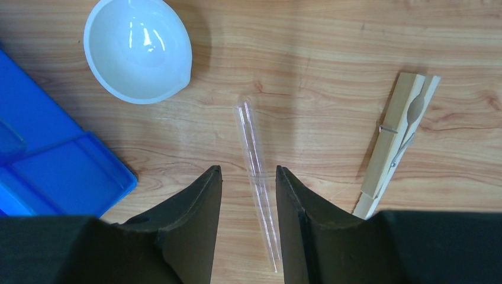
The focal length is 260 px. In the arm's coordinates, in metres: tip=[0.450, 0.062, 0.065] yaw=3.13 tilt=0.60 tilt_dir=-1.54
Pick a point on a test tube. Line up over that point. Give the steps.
Test tube: pixel (243, 109)
Spot straight below the gripper: (243, 147)
Gap right in the picture ≈ 0.001 m
Gap up in the picture ≈ 0.029 m
Picture right, in the arm's axes = (cos(yaw), sin(yaw)) = (cos(3.13), sin(3.13)) = (-1.000, 0.012)
Picture up, in the arm's axes = (-sin(yaw), cos(yaw)) = (-0.012, -1.000)
Move = gap right * picture right + gap up * picture up = 0.001 * (-1.000, 0.012) + 0.029 * (-0.012, -1.000) = (-0.001, -0.029) m
Target = tip + move = (0.450, 0.062) + (-0.001, -0.029) = (0.449, 0.033) m
Length of the move = sqrt((-0.001)^2 + (-0.029)^2) = 0.029 m
Lined up to begin with (within 0.02 m)? 0.029 >= 0.02, so no
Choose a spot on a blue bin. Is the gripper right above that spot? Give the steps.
Blue bin: pixel (65, 177)
Spot straight below the gripper: (243, 147)
Gap right in the picture ≈ -0.104 m
Gap up in the picture ≈ -0.004 m
Picture right, in the arm's axes = (cos(yaw), sin(yaw)) = (cos(3.13), sin(3.13)) = (-1.000, 0.012)
Picture up, in the arm's axes = (-sin(yaw), cos(yaw)) = (-0.012, -1.000)
Move = gap right * picture right + gap up * picture up = -0.104 * (-1.000, 0.012) + (-0.004) * (-0.012, -1.000) = (0.104, 0.003) m
Target = tip + move = (0.450, 0.062) + (0.104, 0.003) = (0.554, 0.065) m
Length of the move = sqrt(0.104^2 + 0.003^2) = 0.104 m
Lined up (within 0.02 m)? 0.104 >= 0.02, so no
